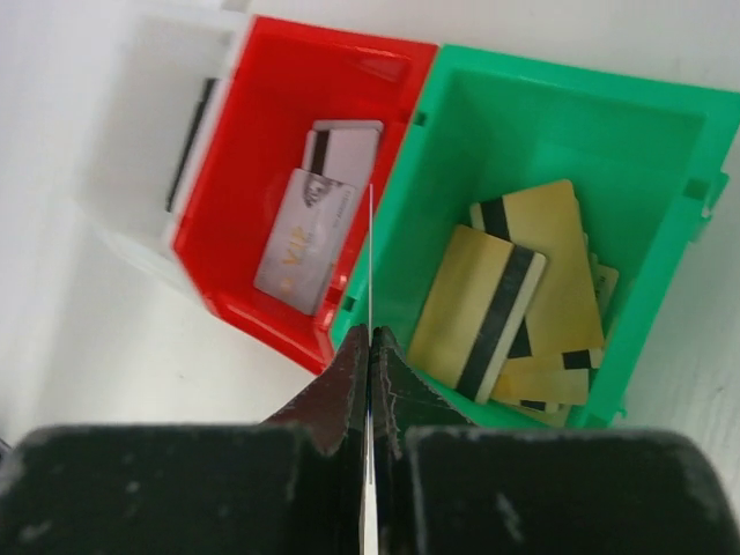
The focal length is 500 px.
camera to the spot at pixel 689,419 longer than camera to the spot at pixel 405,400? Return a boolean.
true

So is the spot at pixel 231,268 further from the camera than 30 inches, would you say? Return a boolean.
false

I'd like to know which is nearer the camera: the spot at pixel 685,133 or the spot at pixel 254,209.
spot at pixel 685,133

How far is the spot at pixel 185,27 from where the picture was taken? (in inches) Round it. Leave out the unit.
13

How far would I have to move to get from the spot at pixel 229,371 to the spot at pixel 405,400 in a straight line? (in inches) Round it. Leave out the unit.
12

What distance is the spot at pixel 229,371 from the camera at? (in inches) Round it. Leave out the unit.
14

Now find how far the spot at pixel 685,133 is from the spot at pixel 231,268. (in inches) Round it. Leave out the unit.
10

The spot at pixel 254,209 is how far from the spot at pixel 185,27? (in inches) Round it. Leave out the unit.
5

